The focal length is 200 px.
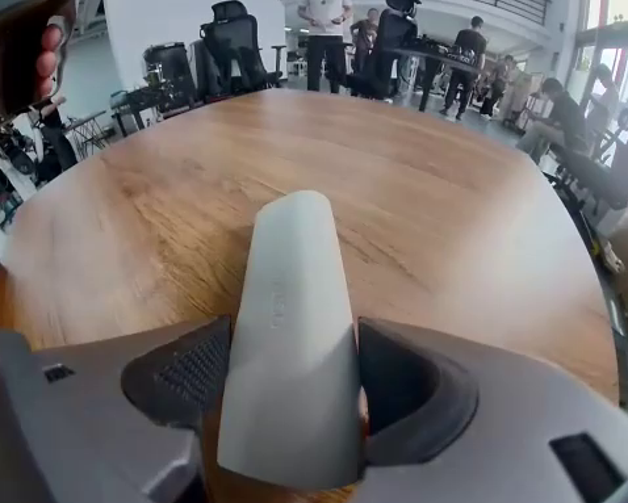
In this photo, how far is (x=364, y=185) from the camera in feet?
0.71

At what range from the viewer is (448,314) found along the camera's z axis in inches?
5.02

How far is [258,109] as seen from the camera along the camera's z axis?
42.9 centimetres

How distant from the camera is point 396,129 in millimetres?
363

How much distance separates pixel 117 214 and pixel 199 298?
0.17 metres

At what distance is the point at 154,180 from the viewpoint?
209 mm

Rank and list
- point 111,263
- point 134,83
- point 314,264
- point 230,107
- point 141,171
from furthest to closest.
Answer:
point 134,83
point 230,107
point 141,171
point 111,263
point 314,264

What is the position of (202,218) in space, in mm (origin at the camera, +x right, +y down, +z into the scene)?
(-106, -30, 170)

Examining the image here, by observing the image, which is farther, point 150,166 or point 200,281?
point 150,166

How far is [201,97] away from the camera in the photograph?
2.29m

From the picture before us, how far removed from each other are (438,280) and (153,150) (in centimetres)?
47.2

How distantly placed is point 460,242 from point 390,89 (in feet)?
5.69

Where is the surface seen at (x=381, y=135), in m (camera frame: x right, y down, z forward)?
(0.132, -0.214, 0.329)

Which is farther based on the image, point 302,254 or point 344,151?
point 344,151

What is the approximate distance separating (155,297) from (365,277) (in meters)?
0.15

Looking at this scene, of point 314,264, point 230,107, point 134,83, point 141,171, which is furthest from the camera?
point 134,83

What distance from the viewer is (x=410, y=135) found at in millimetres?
345

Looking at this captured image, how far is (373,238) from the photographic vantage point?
168 mm

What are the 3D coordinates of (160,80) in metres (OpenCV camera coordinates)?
(-1.303, -1.443, 1.027)

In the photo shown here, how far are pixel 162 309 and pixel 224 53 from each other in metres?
2.11

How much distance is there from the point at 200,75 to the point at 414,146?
11.914 feet

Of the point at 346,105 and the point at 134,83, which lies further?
the point at 134,83

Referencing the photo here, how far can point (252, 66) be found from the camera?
3.973 feet
